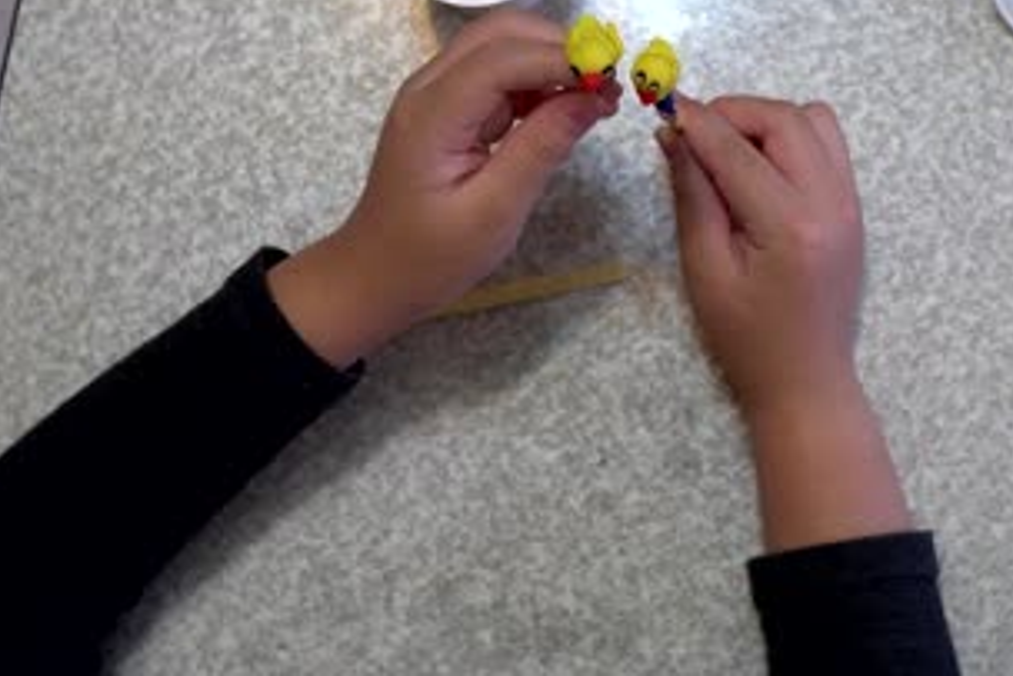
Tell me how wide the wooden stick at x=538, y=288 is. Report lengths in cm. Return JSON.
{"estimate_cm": 0.8}

